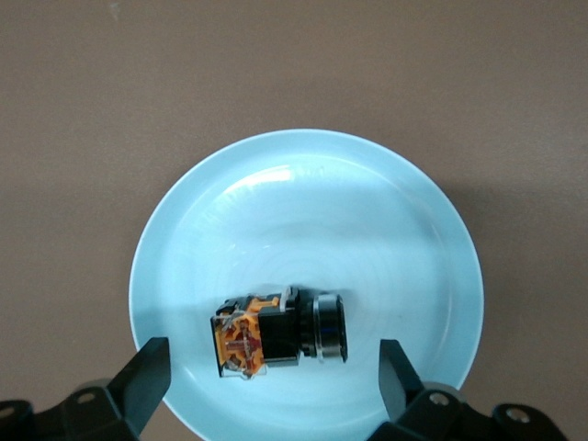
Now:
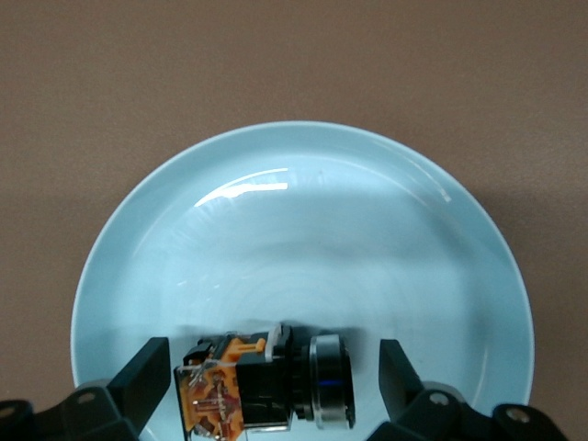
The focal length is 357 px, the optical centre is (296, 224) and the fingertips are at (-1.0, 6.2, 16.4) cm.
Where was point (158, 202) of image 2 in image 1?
[194, 191]
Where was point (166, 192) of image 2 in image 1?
[201, 183]
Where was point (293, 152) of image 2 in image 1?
[300, 152]
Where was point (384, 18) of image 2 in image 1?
[373, 44]
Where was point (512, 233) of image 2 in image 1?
[473, 217]
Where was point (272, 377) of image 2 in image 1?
[285, 324]
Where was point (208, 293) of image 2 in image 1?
[232, 262]
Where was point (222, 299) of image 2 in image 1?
[244, 267]
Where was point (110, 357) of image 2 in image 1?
[157, 313]
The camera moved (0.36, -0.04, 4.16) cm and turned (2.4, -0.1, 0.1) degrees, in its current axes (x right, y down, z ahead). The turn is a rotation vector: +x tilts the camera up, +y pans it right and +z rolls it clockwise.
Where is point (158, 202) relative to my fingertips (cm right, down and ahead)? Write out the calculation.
Same point in image 1: (194, 191)
Lens distortion: small
With the camera's turn undone = (194, 191) rotated by (-2.4, 0.1, -0.1) degrees = (195, 206)
Shift in x = 195 - 158 = 37 px
Pixels from centre = 195 - 296 = -101 px
Depth = (focal length * move right - pixels from centre * move ahead) / shift = (357 * 0.36 - (-101) * 4.16) / 37 = (128.52 - (-420.16)) / 37 = 548.68 / 37 = 14.8 cm
Right of the camera = (x - centre x) * depth / focal length = (158 - 296) * 14.8 / 357 = -5.7 cm
Down from the camera = (y - centre y) * depth / focal length = (202 - 224) * 14.8 / 357 = -0.9 cm
From the fingertips = (right, down, depth) - fingertips = (-5.7, -0.9, 14.8) - (-1.0, 6.2, 16.4) = (-4.7, -7.1, -1.6) cm
Between the fingers? no
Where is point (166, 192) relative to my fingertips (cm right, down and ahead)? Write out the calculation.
Same point in image 1: (201, 183)
Lens distortion: small
With the camera's turn undone = (201, 183) rotated by (-2.4, 0.1, -0.1) degrees = (202, 198)
Shift in x = 202 - 166 = 36 px
Pixels from centre = 202 - 296 = -94 px
Depth = (focal length * move right - pixels from centre * move ahead) / shift = (357 * 0.36 - (-94) * 4.16) / 36 = (128.52 - (-391.04)) / 36 = 519.56 / 36 = 14.4 cm
Right of the camera = (x - centre x) * depth / focal length = (166 - 296) * 14.4 / 357 = -5.2 cm
Down from the camera = (y - centre y) * depth / focal length = (192 - 224) * 14.4 / 357 = -1.3 cm
From the fingertips = (right, down, depth) - fingertips = (-5.2, -1.3, 14.4) - (-1.0, 6.2, 16.4) = (-4.2, -7.5, -2.0) cm
Between the fingers? no
